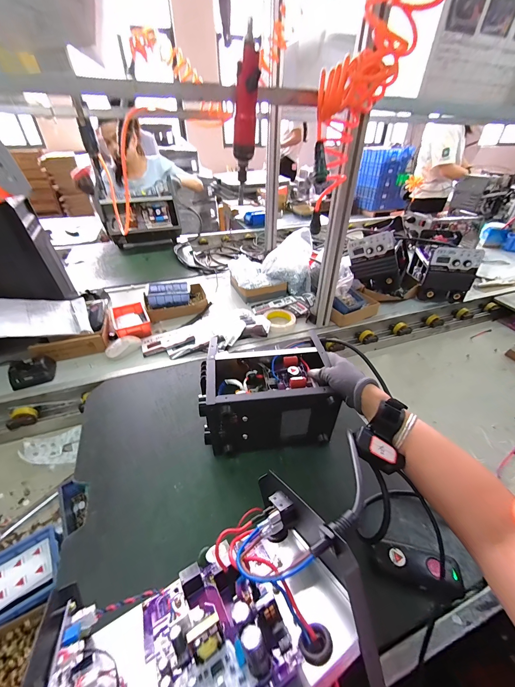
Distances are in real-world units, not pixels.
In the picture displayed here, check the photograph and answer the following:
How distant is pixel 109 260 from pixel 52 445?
0.956 meters

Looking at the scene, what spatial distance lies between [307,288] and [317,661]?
3.097 ft

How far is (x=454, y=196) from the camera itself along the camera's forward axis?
2.121m

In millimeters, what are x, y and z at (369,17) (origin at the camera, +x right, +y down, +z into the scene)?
(154, -448, 372)

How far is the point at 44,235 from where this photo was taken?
2.779ft

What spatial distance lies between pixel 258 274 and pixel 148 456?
2.377 ft

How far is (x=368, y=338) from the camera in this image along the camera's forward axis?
0.898 m

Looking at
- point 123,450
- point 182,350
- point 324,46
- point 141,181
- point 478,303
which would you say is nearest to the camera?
point 123,450

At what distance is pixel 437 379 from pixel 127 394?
0.854 meters

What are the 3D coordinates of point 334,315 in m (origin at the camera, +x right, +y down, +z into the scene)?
(0.243, -0.088, 0.860)

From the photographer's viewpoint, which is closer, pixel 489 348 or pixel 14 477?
pixel 14 477

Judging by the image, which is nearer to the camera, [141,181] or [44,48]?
[44,48]

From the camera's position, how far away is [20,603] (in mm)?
398

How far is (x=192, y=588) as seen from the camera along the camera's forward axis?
26.4 centimetres

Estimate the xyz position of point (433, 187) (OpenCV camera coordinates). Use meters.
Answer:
(1.358, -1.205, 2.096)

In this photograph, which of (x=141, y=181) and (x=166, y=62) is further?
(x=141, y=181)

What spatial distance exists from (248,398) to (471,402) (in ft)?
2.235

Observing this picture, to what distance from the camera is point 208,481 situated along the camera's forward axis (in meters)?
0.484

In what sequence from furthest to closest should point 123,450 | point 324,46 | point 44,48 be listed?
point 324,46 → point 123,450 → point 44,48

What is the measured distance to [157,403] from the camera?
0.625m

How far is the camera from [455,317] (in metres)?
1.047

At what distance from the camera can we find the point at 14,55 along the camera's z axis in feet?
1.221

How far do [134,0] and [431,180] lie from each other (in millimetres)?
2087
